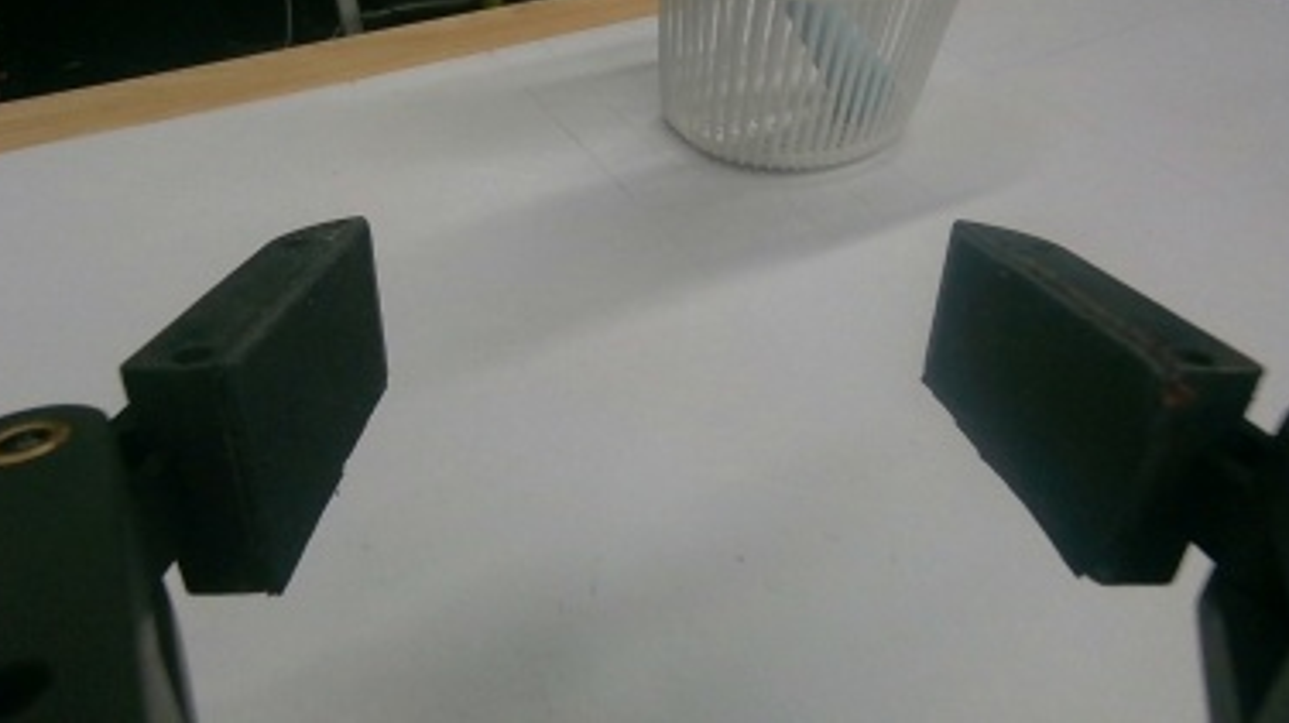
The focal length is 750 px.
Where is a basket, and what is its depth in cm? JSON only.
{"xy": [810, 46], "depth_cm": 29.6}
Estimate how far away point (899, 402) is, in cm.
24.9
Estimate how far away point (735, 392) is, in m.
0.250
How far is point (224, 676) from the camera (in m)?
0.179
